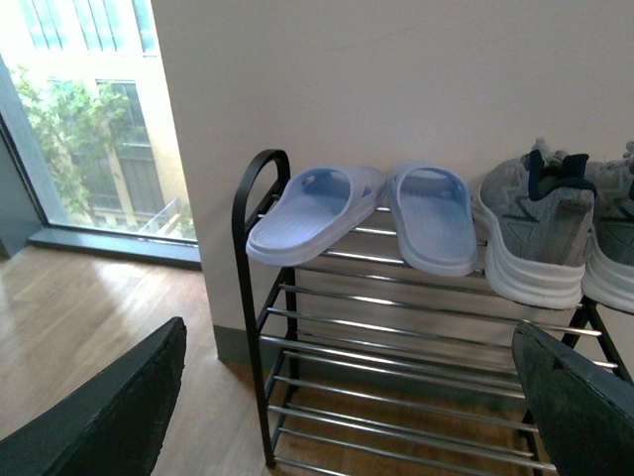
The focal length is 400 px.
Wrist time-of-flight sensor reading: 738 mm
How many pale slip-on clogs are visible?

There are two pale slip-on clogs.

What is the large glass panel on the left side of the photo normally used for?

It is a window, used for letting in daylight and seeing outside.

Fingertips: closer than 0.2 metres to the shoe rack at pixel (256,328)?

no

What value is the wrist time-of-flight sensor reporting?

The wrist time-of-flight sensor is reporting 738 mm.

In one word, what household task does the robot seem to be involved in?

Tidying

